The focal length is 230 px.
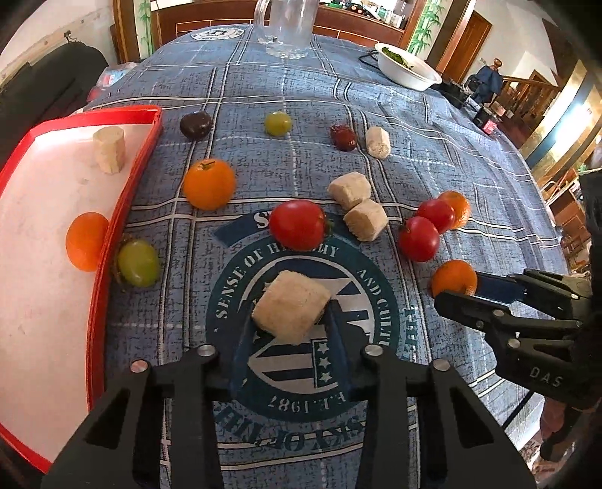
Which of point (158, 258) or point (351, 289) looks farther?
point (351, 289)

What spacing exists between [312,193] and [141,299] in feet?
0.459

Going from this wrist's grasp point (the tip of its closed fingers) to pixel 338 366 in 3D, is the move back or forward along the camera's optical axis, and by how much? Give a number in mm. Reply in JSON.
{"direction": "back", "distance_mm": 49}

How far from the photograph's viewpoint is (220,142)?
18.2 centimetres

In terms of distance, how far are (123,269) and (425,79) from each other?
0.502 m

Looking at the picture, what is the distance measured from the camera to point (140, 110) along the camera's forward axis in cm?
15.4

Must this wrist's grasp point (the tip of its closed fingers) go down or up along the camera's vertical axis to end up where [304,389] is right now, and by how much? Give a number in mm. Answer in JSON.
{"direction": "down", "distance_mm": 45}

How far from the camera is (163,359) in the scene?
0.340 feet

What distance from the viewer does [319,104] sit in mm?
220

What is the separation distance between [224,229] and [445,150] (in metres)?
0.298

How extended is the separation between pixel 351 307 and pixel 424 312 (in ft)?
0.194

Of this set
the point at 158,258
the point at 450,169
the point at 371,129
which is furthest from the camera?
the point at 450,169

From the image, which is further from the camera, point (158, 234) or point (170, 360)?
point (158, 234)

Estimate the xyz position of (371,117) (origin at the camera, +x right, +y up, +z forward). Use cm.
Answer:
(9.3, 14.7, 22.2)

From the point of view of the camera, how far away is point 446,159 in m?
0.235

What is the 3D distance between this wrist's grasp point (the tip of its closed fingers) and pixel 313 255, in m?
0.038

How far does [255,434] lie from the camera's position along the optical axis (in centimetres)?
9.4

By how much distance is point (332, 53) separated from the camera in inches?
14.19

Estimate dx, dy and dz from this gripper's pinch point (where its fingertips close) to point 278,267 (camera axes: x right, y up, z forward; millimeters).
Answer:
(-7, 22, 11)

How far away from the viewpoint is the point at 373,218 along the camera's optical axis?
0.468ft

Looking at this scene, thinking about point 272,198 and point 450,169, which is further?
point 450,169

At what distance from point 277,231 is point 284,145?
96 mm

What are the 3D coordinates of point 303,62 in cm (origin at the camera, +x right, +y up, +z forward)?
(2.2, 31.6, 30.4)

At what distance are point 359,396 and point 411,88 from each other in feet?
1.610

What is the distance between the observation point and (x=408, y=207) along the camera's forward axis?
7.18 inches

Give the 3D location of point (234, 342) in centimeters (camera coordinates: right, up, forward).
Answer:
(-2.1, -3.7, 8.3)

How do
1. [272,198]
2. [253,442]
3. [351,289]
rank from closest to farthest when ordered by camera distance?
[253,442]
[351,289]
[272,198]
